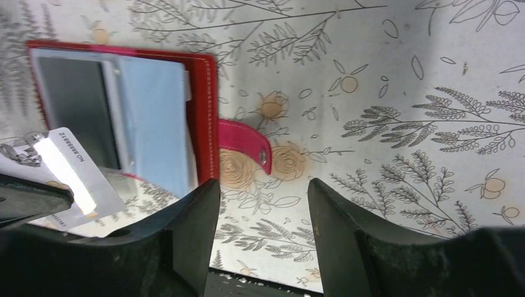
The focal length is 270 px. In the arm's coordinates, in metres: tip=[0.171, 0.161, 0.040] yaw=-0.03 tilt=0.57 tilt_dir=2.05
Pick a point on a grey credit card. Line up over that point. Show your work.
Grey credit card: at (72, 78)
Going straight down, the gripper lands at: (280, 158)
Error right in the image ≈ -0.154 m
Error up in the image ≈ 0.051 m
Image right, in the arm's axes = (cos(yaw), sin(yaw)) = (cos(-0.03), sin(-0.03)) = (1.000, -0.030)
Image up, in the arm's axes = (-sin(yaw), cos(yaw)) = (0.030, 1.000)
Move = error right * image right + error up * image up = -0.154 * (1.000, -0.030) + 0.051 * (0.030, 1.000) = (-0.152, 0.056) m
Goal = tip + move = (0.171, 0.161) + (-0.152, 0.056) = (0.019, 0.217) m
Length of the move = sqrt((-0.152)^2 + 0.056^2) = 0.162 m
Already lined up (within 0.02 m)? 0.162 >= 0.02, so no
